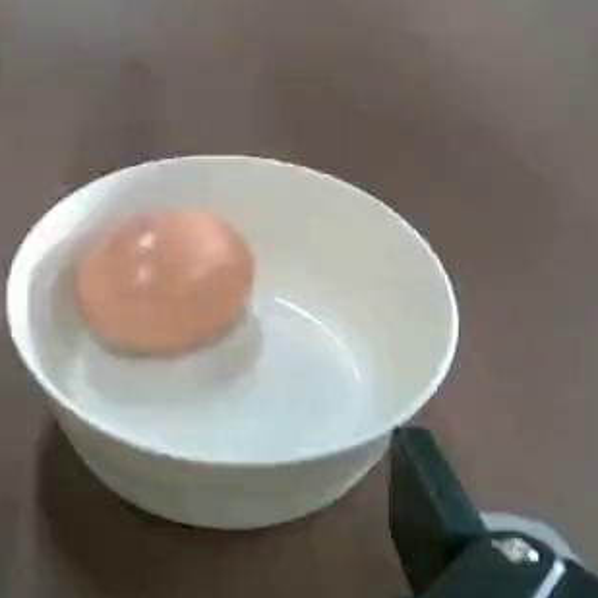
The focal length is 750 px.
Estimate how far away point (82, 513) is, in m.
0.196
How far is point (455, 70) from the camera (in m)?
0.427
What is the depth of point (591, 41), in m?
0.472
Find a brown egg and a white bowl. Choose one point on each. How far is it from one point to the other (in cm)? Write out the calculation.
Brown egg: pixel (163, 279), depth ≈ 21.9 cm
White bowl: pixel (248, 432), depth ≈ 21.2 cm
Difference in the image plane ≈ 4.9 cm
Depth difference = 21.9 − 21.2 = 0.7 cm
Distance = √(difference in the image plane² + depth difference²) = √(4.9² + 0.7²) = 4.9 cm
